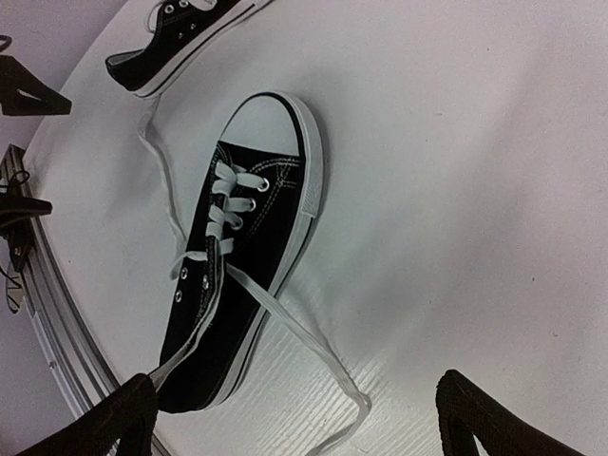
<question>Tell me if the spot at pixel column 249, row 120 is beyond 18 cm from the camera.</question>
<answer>Yep</answer>
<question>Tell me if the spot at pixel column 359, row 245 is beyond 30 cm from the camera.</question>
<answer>Nope</answer>
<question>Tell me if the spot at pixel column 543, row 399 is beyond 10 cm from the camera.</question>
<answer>Yep</answer>
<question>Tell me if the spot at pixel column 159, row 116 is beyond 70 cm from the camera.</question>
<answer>Nope</answer>
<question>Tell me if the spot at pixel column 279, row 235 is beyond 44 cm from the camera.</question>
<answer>Nope</answer>
